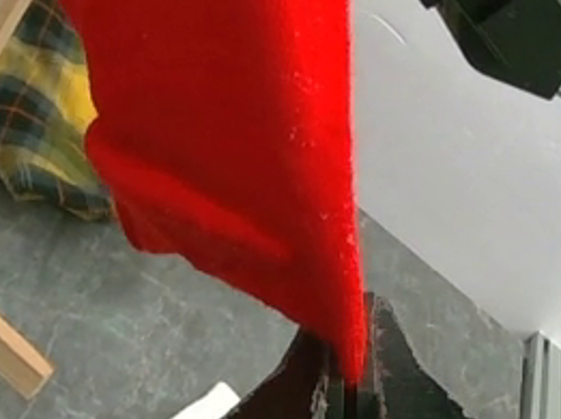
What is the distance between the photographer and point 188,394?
587 millimetres

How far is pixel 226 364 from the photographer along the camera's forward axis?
632 mm

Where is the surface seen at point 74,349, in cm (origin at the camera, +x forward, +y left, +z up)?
(55.6, 13.2, -9.0)

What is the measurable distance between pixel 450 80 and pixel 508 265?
22.6cm

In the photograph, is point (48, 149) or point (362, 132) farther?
point (362, 132)

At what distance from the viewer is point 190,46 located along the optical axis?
0.119m

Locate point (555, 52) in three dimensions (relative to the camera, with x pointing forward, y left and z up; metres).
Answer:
(0.334, -0.112, 0.064)

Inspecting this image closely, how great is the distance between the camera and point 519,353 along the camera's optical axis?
923mm

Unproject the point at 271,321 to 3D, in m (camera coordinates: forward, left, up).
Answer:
(0.699, 0.006, -0.092)

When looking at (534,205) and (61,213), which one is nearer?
(61,213)

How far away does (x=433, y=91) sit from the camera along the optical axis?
90.0cm

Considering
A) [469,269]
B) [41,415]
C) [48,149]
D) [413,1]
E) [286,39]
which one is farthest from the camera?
[469,269]

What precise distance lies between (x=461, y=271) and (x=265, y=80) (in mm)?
885

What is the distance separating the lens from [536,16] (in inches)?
12.65

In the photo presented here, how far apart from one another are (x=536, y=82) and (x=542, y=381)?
2.083ft

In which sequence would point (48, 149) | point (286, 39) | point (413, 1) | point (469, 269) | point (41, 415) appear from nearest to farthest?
point (286, 39) → point (41, 415) → point (48, 149) → point (413, 1) → point (469, 269)

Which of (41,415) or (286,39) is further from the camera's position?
(41,415)

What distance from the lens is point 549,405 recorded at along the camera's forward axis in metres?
0.872

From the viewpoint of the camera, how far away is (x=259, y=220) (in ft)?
0.397

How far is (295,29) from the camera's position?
0.109 m

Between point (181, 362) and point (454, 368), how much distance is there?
32.7 centimetres

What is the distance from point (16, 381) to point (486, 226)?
58.5 cm

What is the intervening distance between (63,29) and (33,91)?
0.086m
